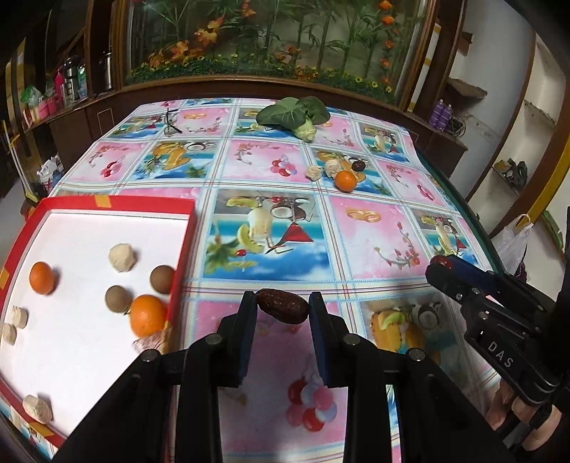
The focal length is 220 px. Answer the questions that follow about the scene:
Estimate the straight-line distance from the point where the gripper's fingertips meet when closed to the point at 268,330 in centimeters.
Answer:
4.4

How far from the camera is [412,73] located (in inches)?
32.68

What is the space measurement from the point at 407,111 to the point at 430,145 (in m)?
0.272

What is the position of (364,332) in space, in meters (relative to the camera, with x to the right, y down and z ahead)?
(0.069, 0.077, 0.165)

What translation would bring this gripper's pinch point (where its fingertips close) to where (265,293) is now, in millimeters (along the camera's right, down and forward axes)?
(-9, -6, -12)

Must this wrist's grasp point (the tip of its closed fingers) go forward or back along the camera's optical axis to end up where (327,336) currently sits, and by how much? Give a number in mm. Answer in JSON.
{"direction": "back", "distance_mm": 50}

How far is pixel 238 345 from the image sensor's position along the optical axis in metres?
0.075

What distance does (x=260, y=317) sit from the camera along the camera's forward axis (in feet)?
0.533

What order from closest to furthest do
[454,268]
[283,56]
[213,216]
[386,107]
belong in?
[454,268] < [213,216] < [283,56] < [386,107]

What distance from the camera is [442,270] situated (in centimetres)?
12.7

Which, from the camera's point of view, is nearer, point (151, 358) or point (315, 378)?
point (151, 358)

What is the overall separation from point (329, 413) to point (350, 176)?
263 millimetres

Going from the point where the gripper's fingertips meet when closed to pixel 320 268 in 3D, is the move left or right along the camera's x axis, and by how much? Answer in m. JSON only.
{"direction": "right", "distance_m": 0.035}

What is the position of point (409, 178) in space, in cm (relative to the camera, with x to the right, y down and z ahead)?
(24.7, -12.2, 36.5)

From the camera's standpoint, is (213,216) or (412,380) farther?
(213,216)

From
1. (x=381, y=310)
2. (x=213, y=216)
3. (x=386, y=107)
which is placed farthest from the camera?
(x=386, y=107)

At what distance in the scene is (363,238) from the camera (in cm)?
23.6

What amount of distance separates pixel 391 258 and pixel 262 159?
0.733 feet

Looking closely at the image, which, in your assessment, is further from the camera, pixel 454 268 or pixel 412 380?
pixel 454 268

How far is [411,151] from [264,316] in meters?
0.531

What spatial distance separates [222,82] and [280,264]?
1.102 m

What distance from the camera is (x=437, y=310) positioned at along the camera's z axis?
187 mm

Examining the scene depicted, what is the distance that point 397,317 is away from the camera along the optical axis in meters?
0.178

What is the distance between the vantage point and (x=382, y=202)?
0.288 metres

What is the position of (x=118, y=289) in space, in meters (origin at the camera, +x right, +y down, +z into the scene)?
(-0.126, 0.037, 0.131)

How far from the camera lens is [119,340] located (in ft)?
0.395

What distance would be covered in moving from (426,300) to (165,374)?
0.239 m
